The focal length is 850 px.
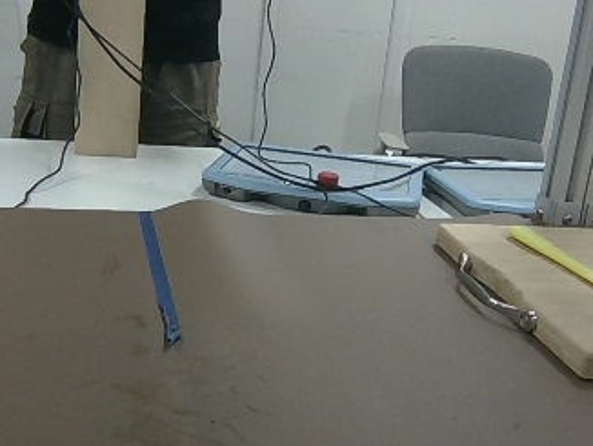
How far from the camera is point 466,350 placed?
0.52 metres

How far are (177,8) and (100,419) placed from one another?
127.6cm

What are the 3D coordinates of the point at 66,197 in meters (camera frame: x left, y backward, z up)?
(0.292, -1.074, 0.032)

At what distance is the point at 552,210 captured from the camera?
0.78 metres

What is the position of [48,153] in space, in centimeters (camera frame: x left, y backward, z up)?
(37.3, -127.0, 10.4)

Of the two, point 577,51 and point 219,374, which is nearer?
point 219,374

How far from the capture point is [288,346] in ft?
1.64

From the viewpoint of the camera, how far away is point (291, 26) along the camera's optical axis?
2627mm

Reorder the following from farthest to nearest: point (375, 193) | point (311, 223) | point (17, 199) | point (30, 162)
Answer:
point (30, 162), point (375, 193), point (17, 199), point (311, 223)

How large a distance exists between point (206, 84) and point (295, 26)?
1010 mm

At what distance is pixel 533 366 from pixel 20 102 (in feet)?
4.57

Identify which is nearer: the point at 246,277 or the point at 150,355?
the point at 150,355

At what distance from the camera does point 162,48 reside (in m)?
1.60

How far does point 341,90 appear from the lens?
8.980ft

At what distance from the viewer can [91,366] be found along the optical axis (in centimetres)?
45.4

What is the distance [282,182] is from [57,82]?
0.69 metres

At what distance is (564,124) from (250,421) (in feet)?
1.52

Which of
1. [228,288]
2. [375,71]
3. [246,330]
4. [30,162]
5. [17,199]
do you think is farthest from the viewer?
[375,71]

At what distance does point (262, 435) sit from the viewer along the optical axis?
0.41 metres

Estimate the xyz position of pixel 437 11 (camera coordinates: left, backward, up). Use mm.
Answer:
(-460, -2735, 689)

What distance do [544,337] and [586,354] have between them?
42 mm

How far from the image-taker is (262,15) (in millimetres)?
2591

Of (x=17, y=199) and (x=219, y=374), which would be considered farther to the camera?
(x=17, y=199)
